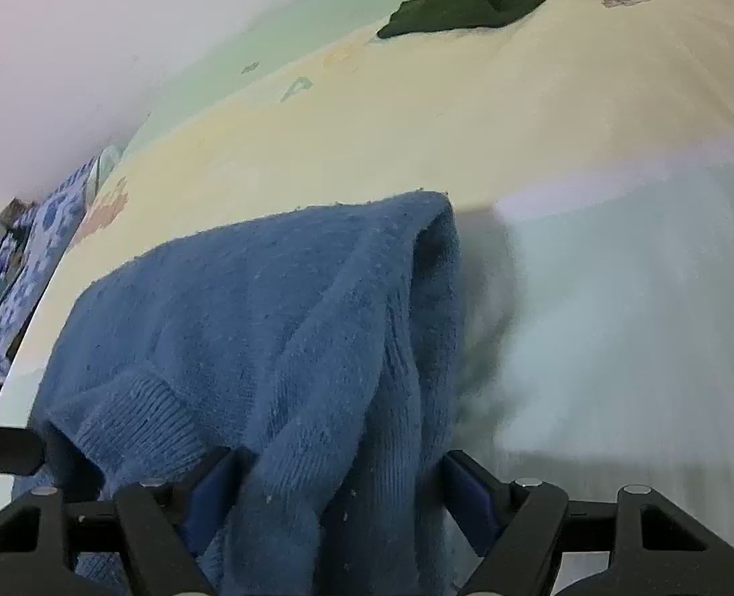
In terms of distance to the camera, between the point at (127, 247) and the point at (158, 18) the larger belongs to the point at (158, 18).
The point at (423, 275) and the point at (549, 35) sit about 227mm from each other.
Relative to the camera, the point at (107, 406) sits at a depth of 140mm.
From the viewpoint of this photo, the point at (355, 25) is 456mm away.
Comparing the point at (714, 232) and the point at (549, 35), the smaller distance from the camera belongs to the point at (714, 232).
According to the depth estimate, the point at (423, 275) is 165mm from the camera.
